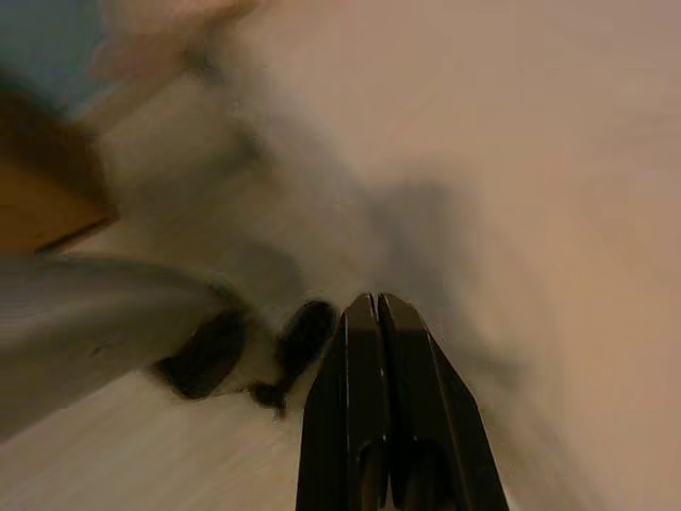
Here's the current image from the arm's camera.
For the point at (448, 367) versus the point at (49, 176), the deeper object is the point at (49, 176).
The point at (454, 381) lies at roughly 7.7 cm from the camera.
The point at (154, 190) is at a depth of 95.8 cm.
Going straight from the point at (448, 367) to the point at (369, 419) covers 2.0 cm.
Measured point to point, the point at (49, 176) and the point at (454, 381) are 97.2 cm apart.
Straight-line distance, the point at (154, 190) to the point at (241, 261): 28.3 cm.
In the comparison between the point at (161, 182) and the point at (369, 419), the closer to the camera is the point at (369, 419).
